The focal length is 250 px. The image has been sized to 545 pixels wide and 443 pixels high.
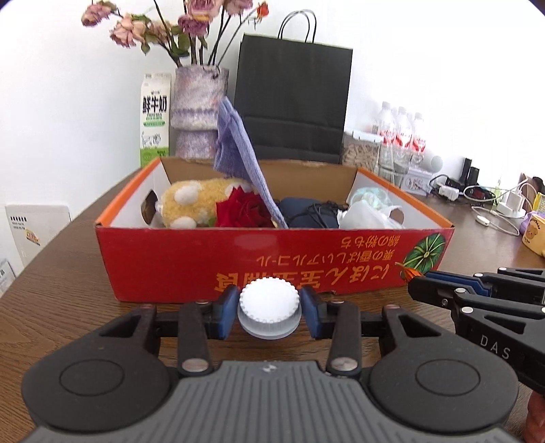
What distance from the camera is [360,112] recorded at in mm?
629

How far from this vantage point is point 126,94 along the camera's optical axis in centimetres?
54.8

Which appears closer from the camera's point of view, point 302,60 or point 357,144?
point 302,60

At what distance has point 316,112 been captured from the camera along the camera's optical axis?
0.52 metres

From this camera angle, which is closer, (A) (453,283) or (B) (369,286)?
(A) (453,283)

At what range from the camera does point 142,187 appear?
9.86 inches

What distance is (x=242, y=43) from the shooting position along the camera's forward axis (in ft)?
1.48

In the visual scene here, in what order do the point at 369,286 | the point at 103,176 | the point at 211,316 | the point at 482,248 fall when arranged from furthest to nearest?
the point at 103,176 > the point at 482,248 > the point at 369,286 > the point at 211,316

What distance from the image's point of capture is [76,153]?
0.59 m

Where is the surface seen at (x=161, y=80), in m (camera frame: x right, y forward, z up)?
(-0.253, 0.479, 0.340)

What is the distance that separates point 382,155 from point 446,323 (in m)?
0.48

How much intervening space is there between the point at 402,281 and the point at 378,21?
2.370 feet

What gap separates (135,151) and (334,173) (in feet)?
1.79

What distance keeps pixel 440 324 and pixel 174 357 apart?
0.749 ft

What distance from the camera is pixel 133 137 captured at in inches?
23.79

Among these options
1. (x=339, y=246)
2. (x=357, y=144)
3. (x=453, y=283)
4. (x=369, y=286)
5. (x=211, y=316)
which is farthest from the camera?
(x=357, y=144)

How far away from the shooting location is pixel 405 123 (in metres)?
0.61

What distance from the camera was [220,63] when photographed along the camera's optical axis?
0.54m

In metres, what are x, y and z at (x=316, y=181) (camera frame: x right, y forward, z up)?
(0.075, 0.408, 0.076)

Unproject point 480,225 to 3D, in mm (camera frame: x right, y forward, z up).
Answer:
(496, 450, 6)

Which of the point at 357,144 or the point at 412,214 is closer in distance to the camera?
the point at 412,214

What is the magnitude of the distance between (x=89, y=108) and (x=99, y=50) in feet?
0.59

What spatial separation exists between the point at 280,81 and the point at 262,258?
464mm
